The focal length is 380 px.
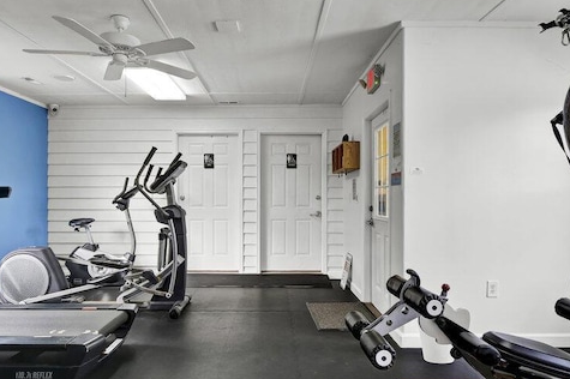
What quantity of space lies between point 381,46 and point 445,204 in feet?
5.03

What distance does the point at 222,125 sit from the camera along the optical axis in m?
5.60

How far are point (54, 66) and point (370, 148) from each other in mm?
3411

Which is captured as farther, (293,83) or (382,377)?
(293,83)

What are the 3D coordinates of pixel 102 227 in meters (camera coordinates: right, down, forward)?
(-2.65, 0.55, 5.45)

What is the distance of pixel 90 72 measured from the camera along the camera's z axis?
4118 millimetres

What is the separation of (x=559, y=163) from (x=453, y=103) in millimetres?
938

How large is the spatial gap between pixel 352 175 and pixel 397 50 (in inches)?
78.9

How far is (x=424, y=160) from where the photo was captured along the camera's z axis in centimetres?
298

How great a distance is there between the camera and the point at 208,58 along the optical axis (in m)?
3.76

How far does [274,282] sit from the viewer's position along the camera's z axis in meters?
5.08

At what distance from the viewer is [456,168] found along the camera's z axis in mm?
2987

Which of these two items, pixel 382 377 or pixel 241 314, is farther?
pixel 241 314

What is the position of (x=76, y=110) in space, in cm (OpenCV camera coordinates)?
(-303, -113, 552)

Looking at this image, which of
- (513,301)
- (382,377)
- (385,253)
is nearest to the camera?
(382,377)

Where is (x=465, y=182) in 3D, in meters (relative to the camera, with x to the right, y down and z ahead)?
(1.38, -0.05, 2.98)

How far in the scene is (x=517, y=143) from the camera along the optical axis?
3.00m

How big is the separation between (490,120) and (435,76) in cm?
55

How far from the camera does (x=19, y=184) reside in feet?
15.9

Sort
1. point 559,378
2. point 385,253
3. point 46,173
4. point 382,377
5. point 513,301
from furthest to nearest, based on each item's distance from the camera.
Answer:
point 46,173, point 385,253, point 513,301, point 382,377, point 559,378

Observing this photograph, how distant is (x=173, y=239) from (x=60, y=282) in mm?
1161

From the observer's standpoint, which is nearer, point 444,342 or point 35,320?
point 444,342

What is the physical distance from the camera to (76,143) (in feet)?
18.1
